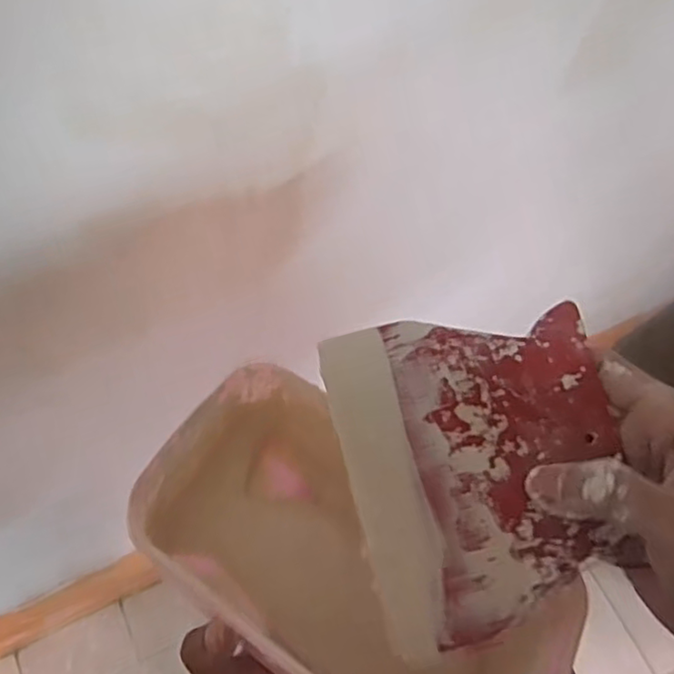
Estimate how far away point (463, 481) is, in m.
0.25
